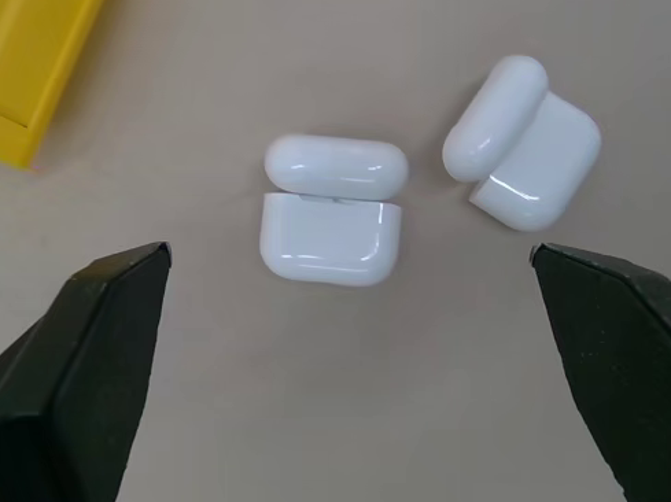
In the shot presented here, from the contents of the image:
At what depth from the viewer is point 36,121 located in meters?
0.174

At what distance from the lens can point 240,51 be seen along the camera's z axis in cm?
20.4

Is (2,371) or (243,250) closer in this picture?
(2,371)

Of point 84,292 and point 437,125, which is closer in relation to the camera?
point 84,292

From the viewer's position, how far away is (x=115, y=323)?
7.2 centimetres

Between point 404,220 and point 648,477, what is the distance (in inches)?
5.09

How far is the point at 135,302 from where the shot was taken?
8.1 cm

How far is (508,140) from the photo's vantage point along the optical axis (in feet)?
0.578

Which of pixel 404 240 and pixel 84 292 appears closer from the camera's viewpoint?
pixel 84 292

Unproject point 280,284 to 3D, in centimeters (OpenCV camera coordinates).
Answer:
(-1.9, 1.2, 19.1)

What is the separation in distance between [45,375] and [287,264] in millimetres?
117

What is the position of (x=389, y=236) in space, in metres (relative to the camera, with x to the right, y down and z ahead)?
(0.017, -0.005, 0.180)

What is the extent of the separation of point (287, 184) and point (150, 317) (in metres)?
0.098

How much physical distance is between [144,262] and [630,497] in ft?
0.257

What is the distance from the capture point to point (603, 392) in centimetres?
8.3

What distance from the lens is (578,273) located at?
0.091m

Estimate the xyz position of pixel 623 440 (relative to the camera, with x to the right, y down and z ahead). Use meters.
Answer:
(0.040, 0.026, 0.078)

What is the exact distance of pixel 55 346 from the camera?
6.3 cm

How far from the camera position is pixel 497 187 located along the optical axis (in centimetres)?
18.1

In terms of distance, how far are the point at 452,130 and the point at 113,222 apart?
4.91 inches

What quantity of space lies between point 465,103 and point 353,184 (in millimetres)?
58
